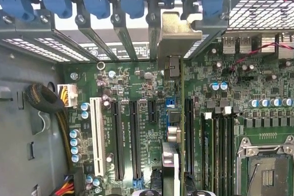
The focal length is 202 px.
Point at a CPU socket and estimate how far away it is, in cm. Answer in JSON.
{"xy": [266, 172], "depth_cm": 23.9}
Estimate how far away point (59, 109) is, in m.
0.176
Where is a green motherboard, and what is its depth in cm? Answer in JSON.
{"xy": [136, 83], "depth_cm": 22.5}
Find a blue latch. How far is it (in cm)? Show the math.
Position in the image: (95, 1)
Opposite edges: (85, 5), (109, 5)
Span in the image = 109 - 85 = 24 px
Real span ≈ 1.2 cm
Distance from the camera = focal length · real span / span in the image = 202 · 1.2 / 24 = 10.1 cm
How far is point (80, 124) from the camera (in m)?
0.225
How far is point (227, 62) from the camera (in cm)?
22.5
